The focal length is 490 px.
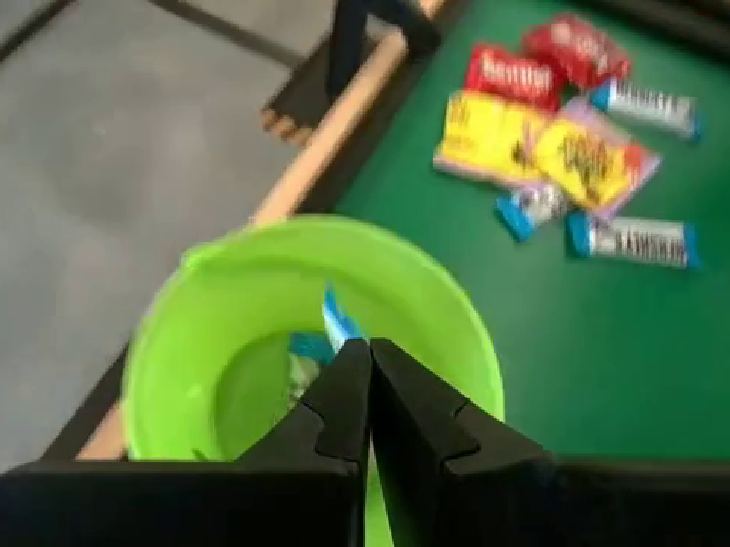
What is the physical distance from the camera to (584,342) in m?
0.34

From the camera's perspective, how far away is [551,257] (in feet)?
1.18

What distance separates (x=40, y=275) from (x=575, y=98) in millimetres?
1232

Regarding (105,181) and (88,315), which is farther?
(105,181)

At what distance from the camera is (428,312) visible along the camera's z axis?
0.24 metres

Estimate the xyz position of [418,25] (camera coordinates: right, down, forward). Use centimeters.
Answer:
(4.2, -19.7, 39.4)

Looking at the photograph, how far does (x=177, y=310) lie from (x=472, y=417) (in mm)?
164

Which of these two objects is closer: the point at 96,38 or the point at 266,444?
the point at 266,444

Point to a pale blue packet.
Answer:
(339,318)

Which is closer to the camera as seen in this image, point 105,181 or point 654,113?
point 654,113

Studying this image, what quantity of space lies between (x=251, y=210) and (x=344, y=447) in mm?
1277

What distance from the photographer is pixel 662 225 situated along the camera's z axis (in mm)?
374

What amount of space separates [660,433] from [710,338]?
0.08 meters

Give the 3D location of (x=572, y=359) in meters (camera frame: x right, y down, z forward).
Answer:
(0.135, 0.056, 0.332)

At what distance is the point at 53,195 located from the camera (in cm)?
124.4

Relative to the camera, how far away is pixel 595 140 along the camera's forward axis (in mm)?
384

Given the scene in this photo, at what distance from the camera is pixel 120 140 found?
1.33m

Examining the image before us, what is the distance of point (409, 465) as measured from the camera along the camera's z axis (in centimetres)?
7.3
